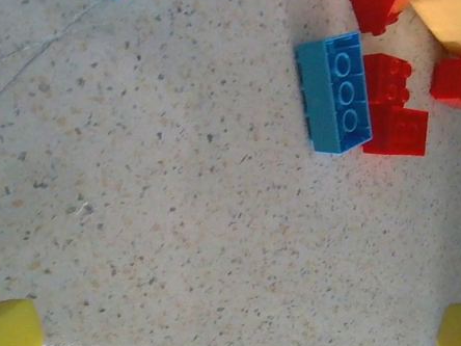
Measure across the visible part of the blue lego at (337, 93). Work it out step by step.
Physical size ≈ 3.7 cm
Edge pixels: (304, 98), (365, 90)
Size in pixels = √((365 − 304)² + (98 − 90)²) = 62 px
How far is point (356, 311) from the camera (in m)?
0.296
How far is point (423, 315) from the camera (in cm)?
36.2
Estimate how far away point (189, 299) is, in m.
0.205
